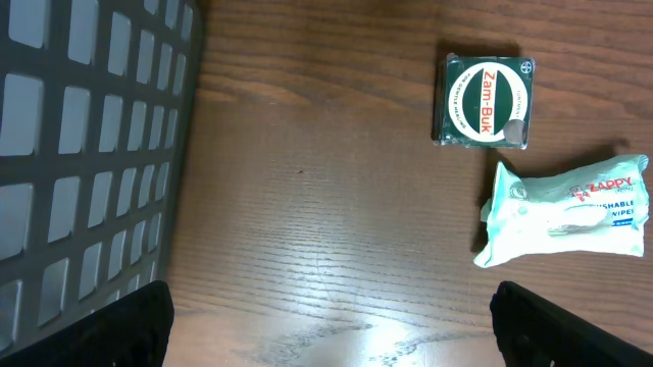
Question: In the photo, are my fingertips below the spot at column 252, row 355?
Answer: no

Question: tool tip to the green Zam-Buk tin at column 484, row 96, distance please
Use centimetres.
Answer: 20.1

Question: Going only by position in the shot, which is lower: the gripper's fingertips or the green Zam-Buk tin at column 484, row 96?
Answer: the gripper's fingertips

